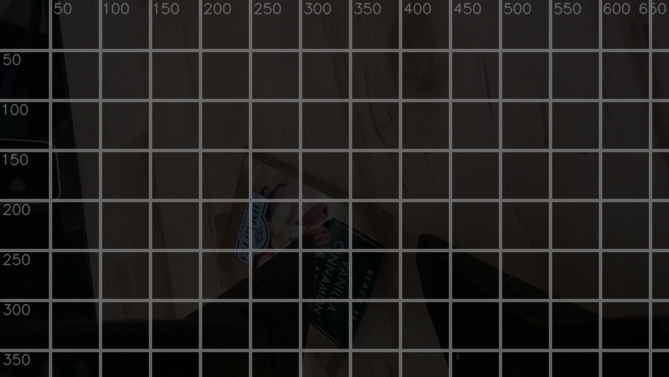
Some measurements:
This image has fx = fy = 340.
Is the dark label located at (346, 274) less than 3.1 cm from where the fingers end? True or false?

True

